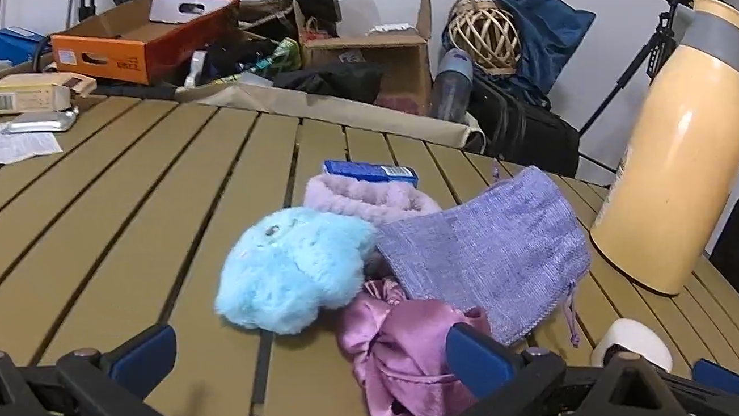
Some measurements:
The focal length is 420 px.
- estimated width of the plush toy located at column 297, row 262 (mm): 78
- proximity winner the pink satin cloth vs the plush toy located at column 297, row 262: pink satin cloth
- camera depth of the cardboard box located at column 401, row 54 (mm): 710
